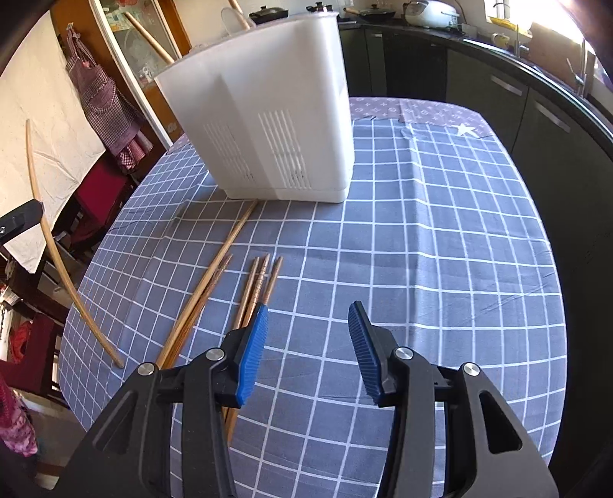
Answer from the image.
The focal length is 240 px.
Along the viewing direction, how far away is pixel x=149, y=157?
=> 107.1 centimeters.
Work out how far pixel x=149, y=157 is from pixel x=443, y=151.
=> 142.9 centimeters.
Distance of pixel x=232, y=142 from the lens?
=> 17.0 centimeters.
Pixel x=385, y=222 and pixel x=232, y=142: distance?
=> 14.1 centimeters.
